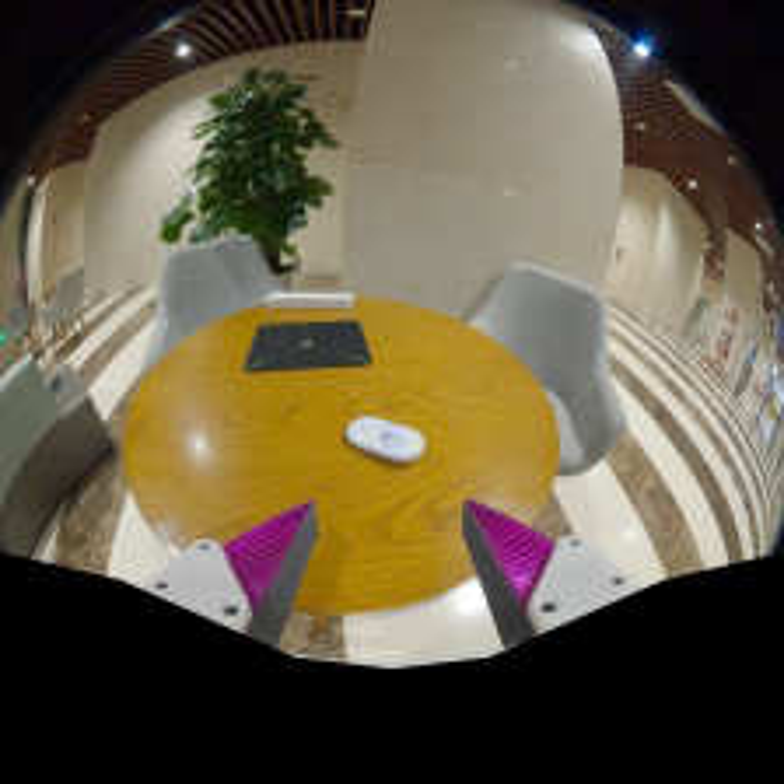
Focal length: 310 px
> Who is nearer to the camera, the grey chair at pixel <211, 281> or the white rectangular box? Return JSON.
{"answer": "white rectangular box"}
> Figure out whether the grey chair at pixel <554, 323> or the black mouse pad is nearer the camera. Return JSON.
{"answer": "black mouse pad"}
